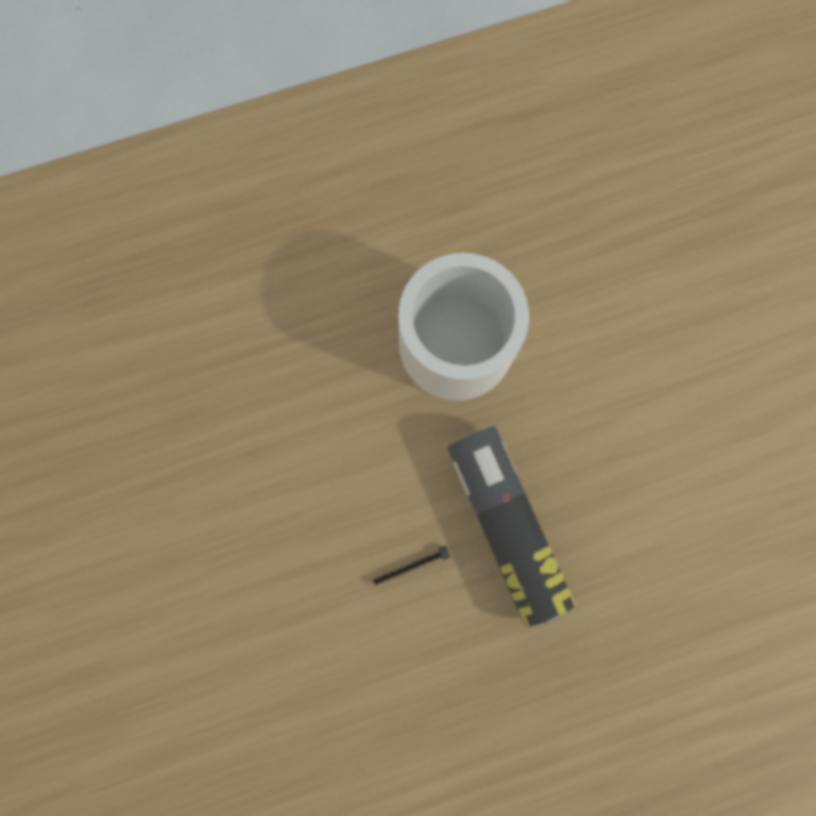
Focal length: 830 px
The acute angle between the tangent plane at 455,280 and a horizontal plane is 90 deg.
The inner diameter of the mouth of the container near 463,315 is 0.03 m.
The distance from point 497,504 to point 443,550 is 0.03 m.
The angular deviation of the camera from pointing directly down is 9 deg.
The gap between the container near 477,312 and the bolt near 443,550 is 0.05 m.
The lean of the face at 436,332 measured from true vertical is 90 deg.
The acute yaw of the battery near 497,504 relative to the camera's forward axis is 25 deg.
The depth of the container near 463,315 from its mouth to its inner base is 0.03 m.
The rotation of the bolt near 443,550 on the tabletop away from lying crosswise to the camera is 23 deg.
